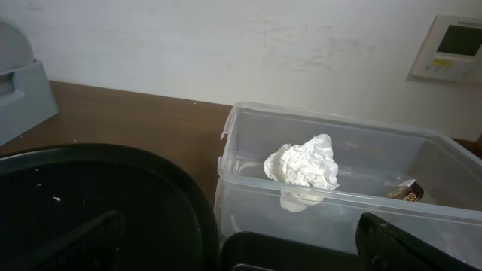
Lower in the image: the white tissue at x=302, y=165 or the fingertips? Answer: The fingertips.
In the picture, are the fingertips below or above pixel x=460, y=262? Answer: Above.
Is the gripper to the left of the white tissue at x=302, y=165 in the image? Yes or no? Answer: Yes.
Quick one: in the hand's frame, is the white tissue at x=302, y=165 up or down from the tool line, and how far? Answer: Down: 0.099 m.
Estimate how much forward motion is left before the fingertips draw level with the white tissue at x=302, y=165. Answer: 0.206 m.
